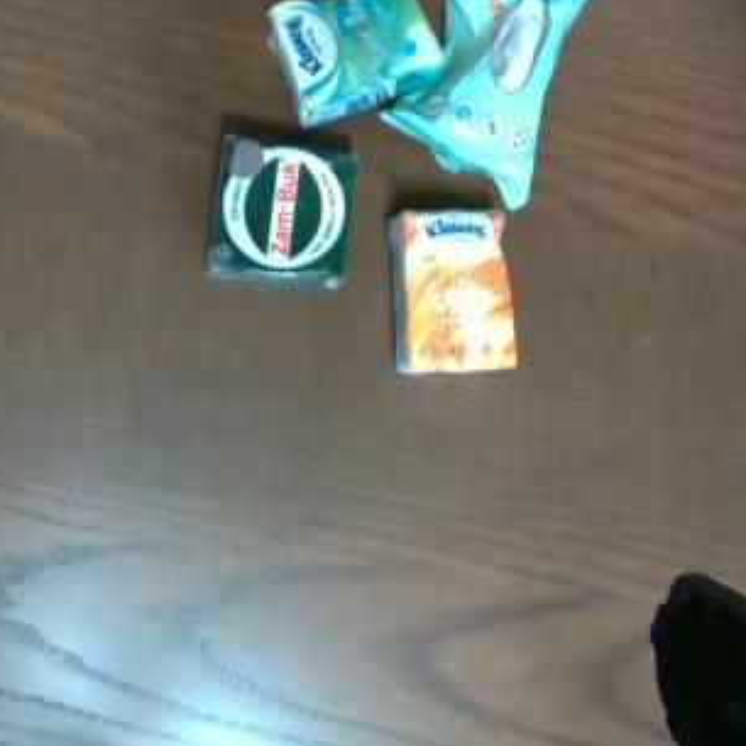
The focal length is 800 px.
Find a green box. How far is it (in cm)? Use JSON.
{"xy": [289, 182], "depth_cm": 36.2}
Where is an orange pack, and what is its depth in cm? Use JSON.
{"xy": [451, 275], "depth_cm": 35.6}
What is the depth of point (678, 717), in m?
0.09
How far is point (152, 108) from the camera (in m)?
0.38
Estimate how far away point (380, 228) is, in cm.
39.0
